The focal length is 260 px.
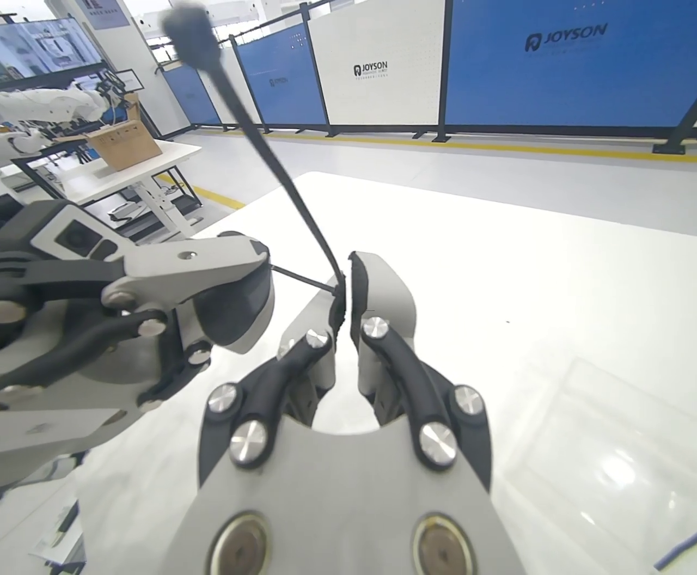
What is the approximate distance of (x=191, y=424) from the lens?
9.35 inches

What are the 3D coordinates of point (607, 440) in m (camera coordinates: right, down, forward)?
(0.187, 0.121, 0.180)

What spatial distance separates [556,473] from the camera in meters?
0.172

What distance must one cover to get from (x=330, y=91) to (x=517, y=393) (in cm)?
309.5

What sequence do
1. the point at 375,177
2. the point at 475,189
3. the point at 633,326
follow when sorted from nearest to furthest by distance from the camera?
the point at 633,326, the point at 475,189, the point at 375,177

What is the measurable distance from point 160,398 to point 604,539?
26.4cm

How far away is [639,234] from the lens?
0.300 meters

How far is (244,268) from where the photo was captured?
9.8 centimetres

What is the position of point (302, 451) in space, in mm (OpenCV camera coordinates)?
(-12, 42, 58)

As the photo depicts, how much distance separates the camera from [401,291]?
9.7 centimetres

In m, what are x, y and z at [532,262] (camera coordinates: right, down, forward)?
(0.221, -0.018, 0.304)

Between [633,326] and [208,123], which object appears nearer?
[633,326]

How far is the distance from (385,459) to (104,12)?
583.2 centimetres

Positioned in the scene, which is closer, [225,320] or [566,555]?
[225,320]

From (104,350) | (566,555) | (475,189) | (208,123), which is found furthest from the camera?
(208,123)

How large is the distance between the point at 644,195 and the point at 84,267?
2035 millimetres

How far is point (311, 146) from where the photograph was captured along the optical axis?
264.9 centimetres

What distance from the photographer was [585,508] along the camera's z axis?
158 mm

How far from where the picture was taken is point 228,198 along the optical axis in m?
2.144

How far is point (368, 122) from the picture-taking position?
8.262 ft

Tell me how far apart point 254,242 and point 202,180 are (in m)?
3.092

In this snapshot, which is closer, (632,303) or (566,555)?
(566,555)

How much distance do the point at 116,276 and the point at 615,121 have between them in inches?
97.20
